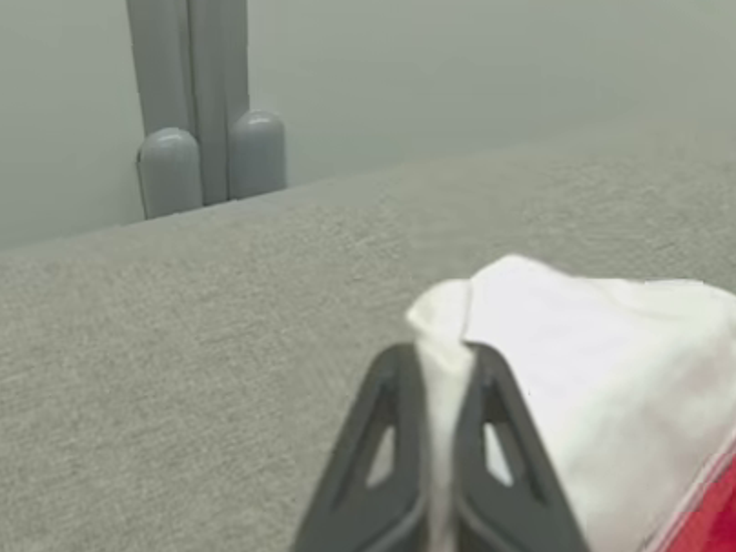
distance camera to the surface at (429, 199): 14.7 in
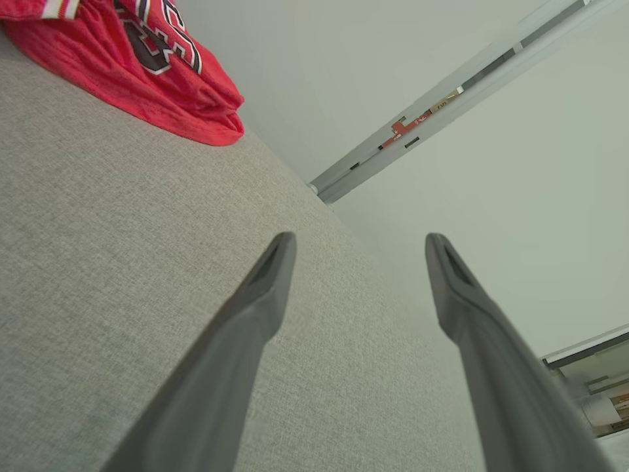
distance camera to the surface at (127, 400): 6.7 in
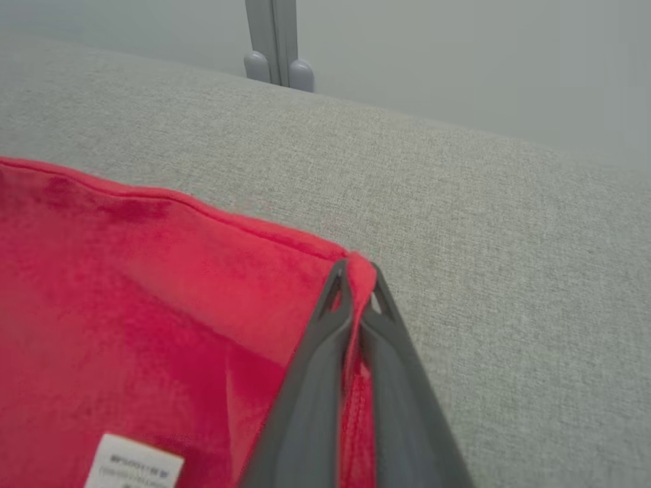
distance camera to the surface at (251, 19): 19.9 in
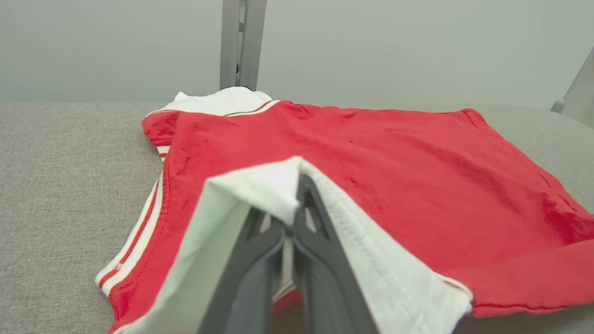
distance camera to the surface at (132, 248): 8.9 in
